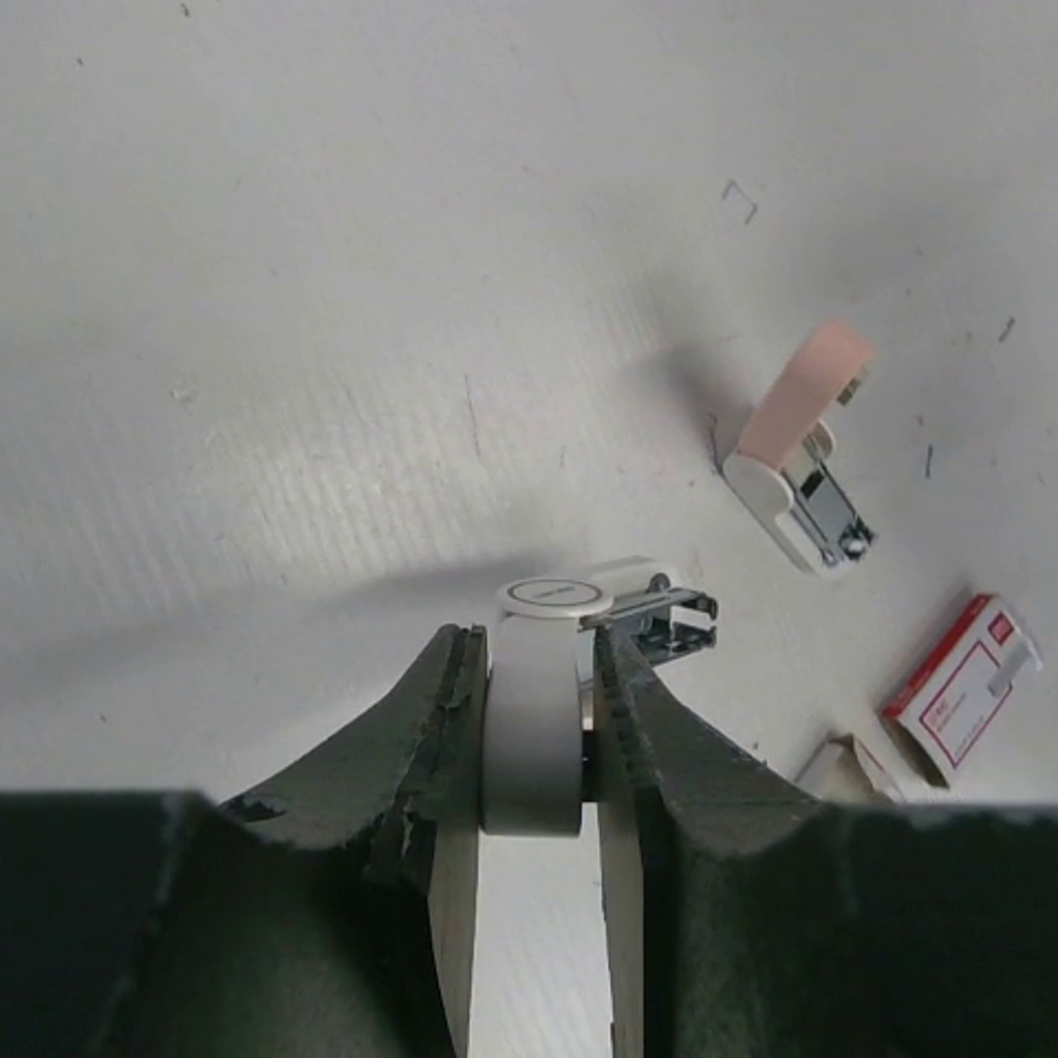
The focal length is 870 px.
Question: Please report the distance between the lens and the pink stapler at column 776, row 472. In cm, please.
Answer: 26.6 cm.

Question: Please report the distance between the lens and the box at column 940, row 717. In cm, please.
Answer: 31.4 cm.

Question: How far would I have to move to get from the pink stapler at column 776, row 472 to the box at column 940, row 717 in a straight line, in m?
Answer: 0.122 m.

